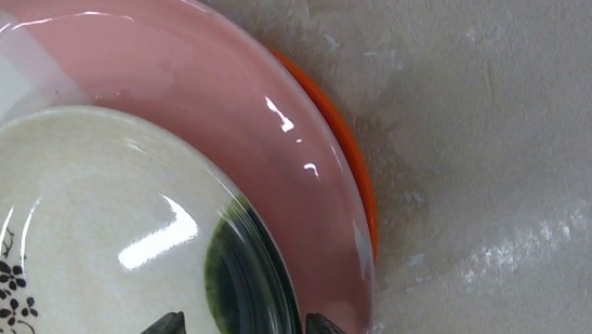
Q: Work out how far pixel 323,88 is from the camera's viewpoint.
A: 17.2 centimeters
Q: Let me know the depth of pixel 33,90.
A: 16.8 centimeters
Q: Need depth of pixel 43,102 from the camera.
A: 16.7 centimeters
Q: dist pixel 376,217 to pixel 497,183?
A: 4.2 centimeters
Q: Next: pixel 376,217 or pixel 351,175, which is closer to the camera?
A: pixel 351,175
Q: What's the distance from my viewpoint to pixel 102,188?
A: 16.5 centimeters
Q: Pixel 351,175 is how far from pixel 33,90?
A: 12.1 centimeters
